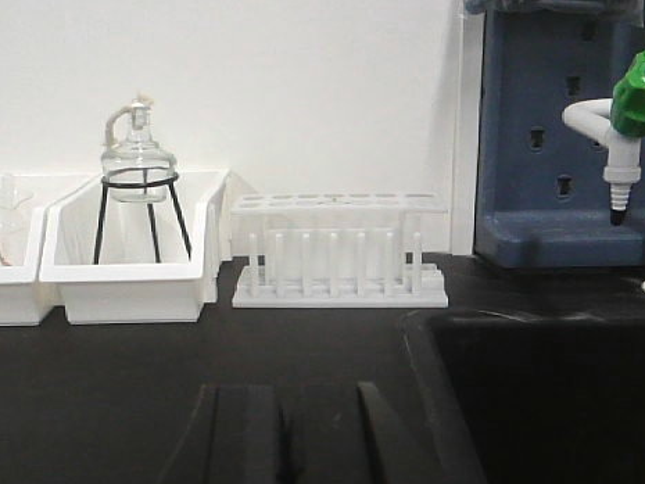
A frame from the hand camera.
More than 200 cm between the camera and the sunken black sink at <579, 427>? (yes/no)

No

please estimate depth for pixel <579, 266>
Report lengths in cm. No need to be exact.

75 cm

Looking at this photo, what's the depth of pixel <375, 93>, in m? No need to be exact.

0.81 m

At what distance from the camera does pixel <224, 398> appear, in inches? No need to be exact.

4 in

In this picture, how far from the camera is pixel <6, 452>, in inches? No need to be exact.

18 in

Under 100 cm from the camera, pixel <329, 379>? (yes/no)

Yes

